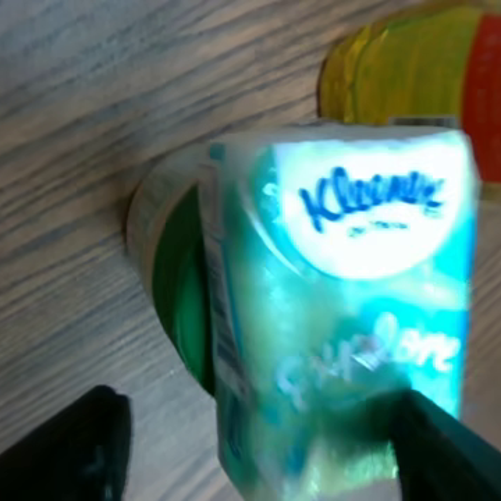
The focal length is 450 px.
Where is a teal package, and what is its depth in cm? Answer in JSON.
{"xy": [336, 203], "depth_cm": 7.5}
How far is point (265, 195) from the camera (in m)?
0.071
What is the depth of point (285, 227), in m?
0.073
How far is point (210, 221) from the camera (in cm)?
8.0
